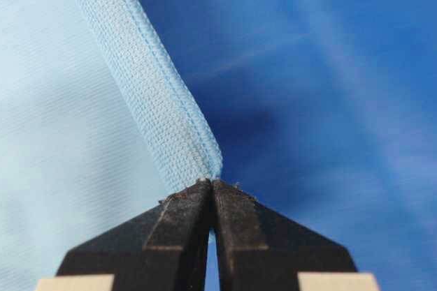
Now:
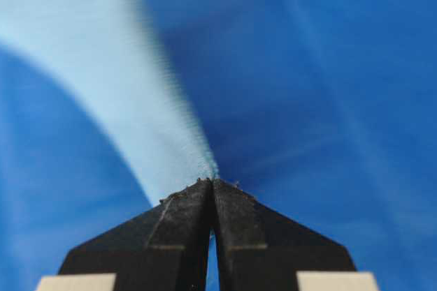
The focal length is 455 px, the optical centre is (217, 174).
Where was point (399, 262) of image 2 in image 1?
[400, 225]
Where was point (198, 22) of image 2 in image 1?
out of view
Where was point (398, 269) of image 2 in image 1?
[397, 237]
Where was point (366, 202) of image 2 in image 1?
[351, 132]
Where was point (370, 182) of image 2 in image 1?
[360, 100]
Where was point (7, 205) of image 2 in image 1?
out of view
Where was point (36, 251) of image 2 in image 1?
out of view
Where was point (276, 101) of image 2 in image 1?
out of view
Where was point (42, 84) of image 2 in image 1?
out of view
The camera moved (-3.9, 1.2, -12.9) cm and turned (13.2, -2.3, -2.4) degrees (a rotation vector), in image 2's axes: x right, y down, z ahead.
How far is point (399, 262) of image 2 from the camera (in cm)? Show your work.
Same point in image 1: (400, 225)
Lens distortion: small
With the camera's turn undone = (400, 225) rotated by (-13.2, 2.3, 2.4) degrees = (428, 347)
Shift in y = 347 − 262 = 85 px
Pixels from centre = 347 − 174 = 173 px
Depth = (focal length × move down − pixels from centre × move ahead) / shift = (455 × 1.2 − 173 × (-12.9)) / 85 = (546 − (-2231.7)) / 85 = 2777.7 / 85 = 32.7 cm
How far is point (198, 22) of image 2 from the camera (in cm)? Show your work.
Same point in image 1: out of view, so can't triangulate
Depth by eye ≈ 41.4 cm
